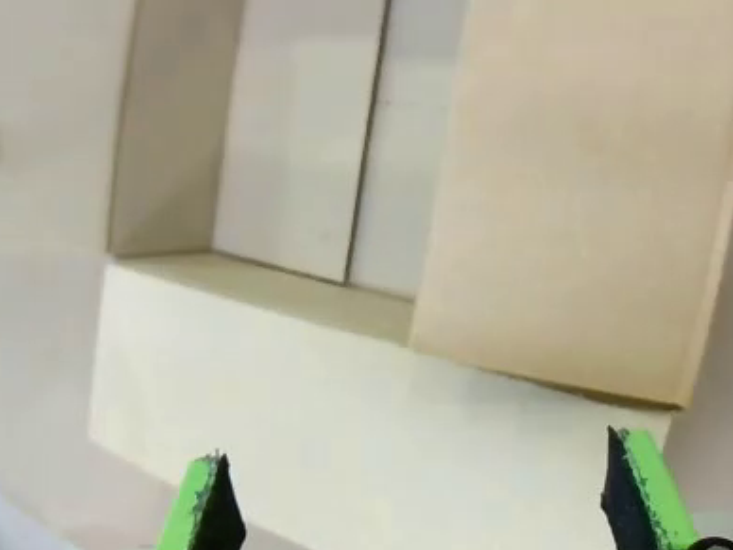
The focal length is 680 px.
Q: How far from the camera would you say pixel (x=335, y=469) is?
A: Estimated at 37.7 centimeters.
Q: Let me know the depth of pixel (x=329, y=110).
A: Around 48.3 centimeters.
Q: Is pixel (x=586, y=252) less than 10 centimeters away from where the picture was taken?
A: No
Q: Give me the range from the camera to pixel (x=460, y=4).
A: Somewhere near 42.9 centimeters.
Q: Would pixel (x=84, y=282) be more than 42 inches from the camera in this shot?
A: No
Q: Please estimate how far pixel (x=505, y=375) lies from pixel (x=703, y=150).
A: approx 13.0 centimeters
